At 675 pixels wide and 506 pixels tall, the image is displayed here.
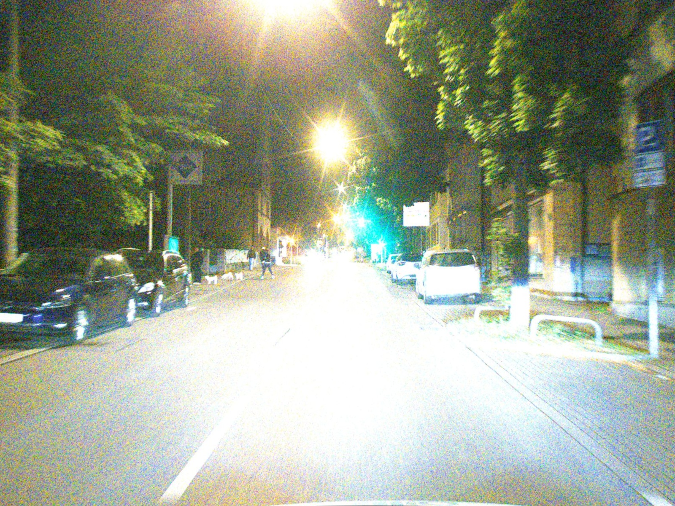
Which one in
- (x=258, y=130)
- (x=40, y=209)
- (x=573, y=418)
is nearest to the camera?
(x=573, y=418)

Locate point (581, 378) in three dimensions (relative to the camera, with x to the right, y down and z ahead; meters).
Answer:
(2.97, 1.47, 8.19)

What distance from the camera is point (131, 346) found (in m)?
11.1

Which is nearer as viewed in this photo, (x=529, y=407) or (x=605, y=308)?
(x=529, y=407)

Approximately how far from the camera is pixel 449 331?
43.4 feet

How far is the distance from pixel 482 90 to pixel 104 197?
12526 mm

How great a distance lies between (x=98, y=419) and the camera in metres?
6.37

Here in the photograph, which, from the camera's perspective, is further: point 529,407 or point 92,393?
point 92,393

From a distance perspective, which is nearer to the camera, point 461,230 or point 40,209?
point 40,209

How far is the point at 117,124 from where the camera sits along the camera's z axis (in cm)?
1828

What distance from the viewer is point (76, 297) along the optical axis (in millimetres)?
11159

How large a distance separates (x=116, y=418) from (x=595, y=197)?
1762 centimetres

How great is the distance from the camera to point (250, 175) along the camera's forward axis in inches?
2479

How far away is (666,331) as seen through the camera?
1206 centimetres

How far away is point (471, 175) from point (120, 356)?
2841 centimetres

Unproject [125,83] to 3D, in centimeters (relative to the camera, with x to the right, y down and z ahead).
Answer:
(-598, -458, 1955)

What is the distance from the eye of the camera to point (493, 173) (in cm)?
1302

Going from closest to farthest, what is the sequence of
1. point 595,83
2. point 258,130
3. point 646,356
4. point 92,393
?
point 92,393, point 646,356, point 595,83, point 258,130

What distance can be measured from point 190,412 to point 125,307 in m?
7.16

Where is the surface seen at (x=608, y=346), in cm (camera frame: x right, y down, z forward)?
(399, 131, 988)

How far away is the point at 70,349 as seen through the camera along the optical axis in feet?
34.7

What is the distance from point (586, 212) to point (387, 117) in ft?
70.0

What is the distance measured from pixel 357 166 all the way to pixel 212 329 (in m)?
26.7
